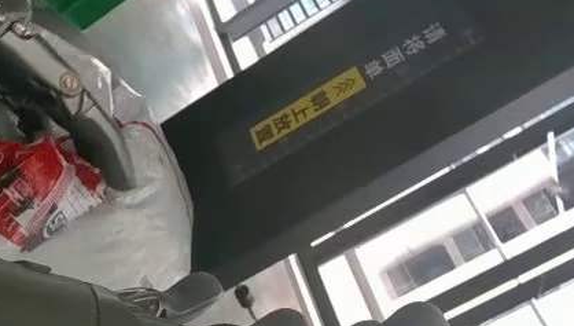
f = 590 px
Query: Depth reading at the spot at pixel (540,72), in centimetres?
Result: Roughly 35.8 cm.
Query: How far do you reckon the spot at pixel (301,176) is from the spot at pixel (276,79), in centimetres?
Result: About 8.4 cm apart.
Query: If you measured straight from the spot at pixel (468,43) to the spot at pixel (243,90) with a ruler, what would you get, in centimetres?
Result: Around 16.8 cm, point to point.
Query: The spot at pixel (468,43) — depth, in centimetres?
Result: Roughly 38.7 cm from the viewpoint.
